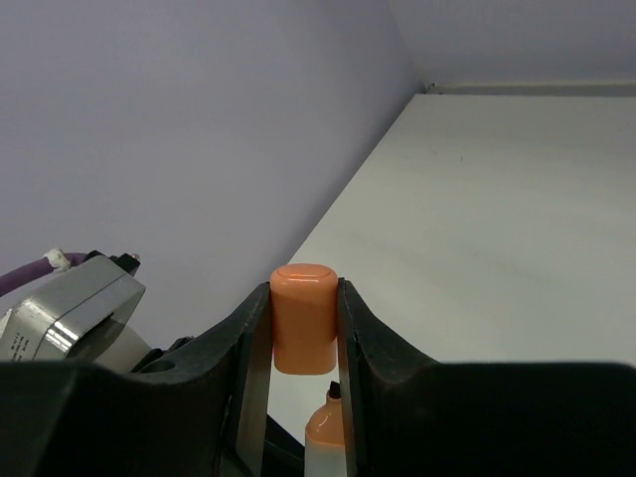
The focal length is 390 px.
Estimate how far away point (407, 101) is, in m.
0.771
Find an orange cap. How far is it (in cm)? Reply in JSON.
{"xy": [303, 288], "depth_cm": 13.1}
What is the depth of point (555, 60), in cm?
55.4
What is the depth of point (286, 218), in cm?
68.3
